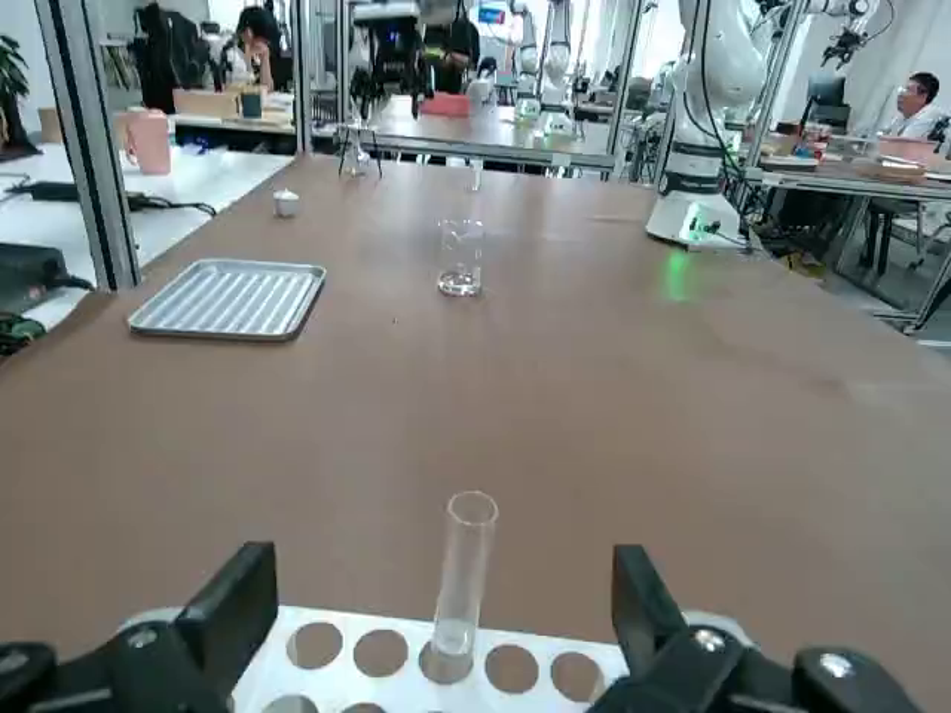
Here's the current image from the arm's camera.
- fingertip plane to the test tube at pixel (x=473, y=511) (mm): 62
